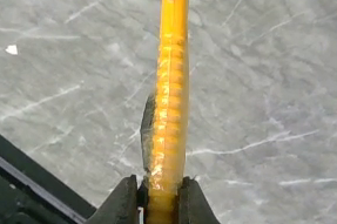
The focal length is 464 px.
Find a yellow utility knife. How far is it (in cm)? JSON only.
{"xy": [169, 64], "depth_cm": 14.0}
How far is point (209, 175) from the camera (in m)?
0.395
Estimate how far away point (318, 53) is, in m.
0.336
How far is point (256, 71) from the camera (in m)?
0.346
